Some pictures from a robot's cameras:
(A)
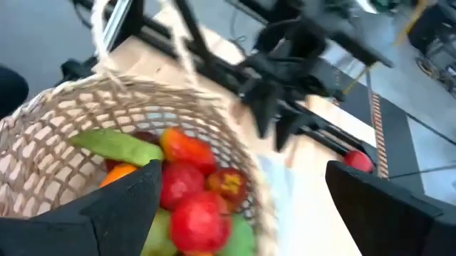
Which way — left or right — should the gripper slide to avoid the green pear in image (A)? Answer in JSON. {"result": "right"}
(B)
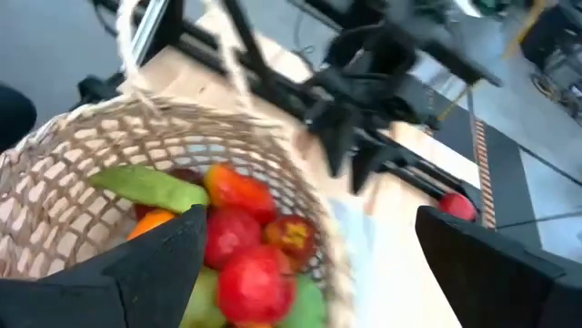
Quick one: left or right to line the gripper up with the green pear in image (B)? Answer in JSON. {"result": "left"}
